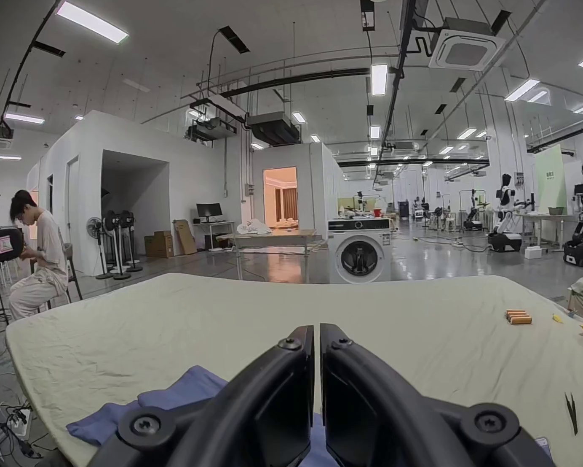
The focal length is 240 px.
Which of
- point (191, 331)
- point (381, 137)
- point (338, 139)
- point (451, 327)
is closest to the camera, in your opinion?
point (451, 327)

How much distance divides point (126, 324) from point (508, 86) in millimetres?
9481

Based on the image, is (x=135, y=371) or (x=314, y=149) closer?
(x=135, y=371)

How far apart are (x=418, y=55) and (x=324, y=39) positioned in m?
2.758

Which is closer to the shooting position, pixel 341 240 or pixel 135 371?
pixel 135 371

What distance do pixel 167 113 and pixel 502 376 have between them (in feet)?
32.230

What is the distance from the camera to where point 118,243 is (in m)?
3.763

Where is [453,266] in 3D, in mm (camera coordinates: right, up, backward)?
(2536, -552, -3201)

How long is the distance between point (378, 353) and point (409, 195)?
8442 mm

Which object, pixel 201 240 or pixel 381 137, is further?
pixel 381 137

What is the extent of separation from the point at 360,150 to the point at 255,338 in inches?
360.89

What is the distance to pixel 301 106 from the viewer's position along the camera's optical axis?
8.653 m

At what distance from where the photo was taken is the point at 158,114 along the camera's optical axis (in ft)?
24.169

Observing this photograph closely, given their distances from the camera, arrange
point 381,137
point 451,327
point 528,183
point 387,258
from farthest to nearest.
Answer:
point 381,137
point 528,183
point 387,258
point 451,327

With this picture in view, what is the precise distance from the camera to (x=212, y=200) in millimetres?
6981

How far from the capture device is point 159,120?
7.467 metres

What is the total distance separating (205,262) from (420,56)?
7.763 metres

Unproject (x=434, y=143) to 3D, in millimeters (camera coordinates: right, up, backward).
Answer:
(5415, 3459, -7642)

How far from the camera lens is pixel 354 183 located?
8.462 metres

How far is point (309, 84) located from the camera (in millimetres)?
7124

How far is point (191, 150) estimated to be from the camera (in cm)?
611.9

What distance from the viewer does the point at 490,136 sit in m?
5.110

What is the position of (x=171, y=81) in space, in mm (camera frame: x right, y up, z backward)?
(-3961, 4692, -6065)
